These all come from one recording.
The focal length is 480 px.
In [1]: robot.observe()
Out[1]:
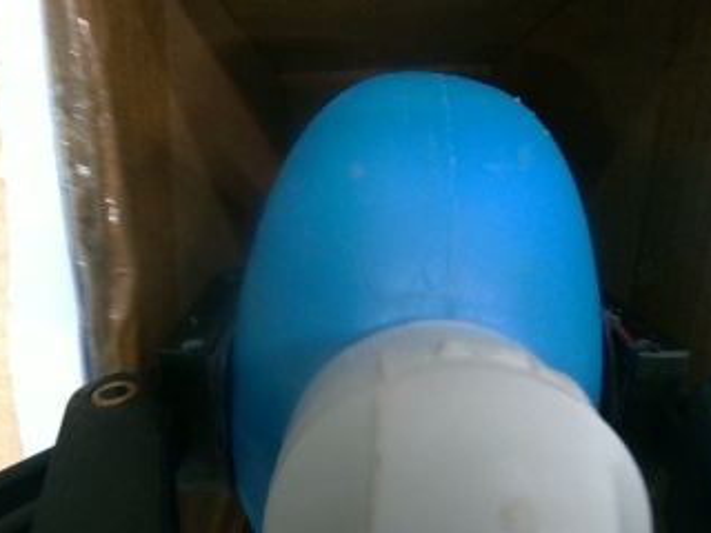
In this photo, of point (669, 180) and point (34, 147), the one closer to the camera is point (669, 180).
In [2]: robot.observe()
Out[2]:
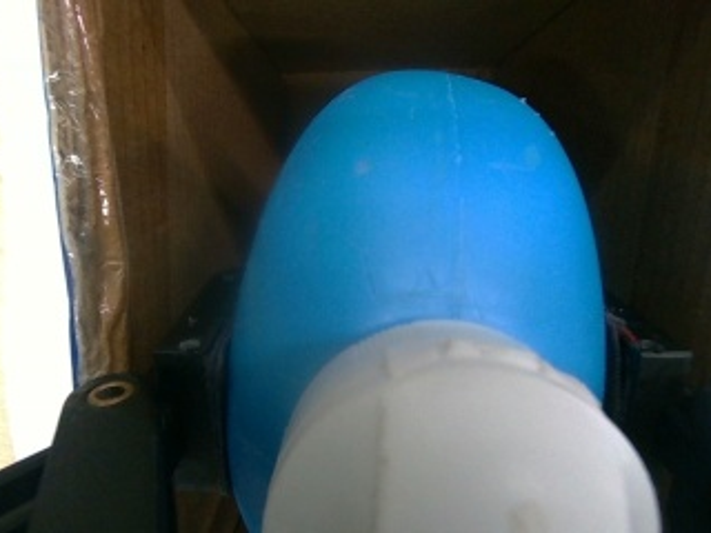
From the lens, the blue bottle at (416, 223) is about 2.9 inches away.
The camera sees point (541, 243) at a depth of 3.0 inches.
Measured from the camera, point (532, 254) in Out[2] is 3.0 inches away.
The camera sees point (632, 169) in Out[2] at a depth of 3.8 inches.
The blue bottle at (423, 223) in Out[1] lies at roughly 2.9 inches from the camera.
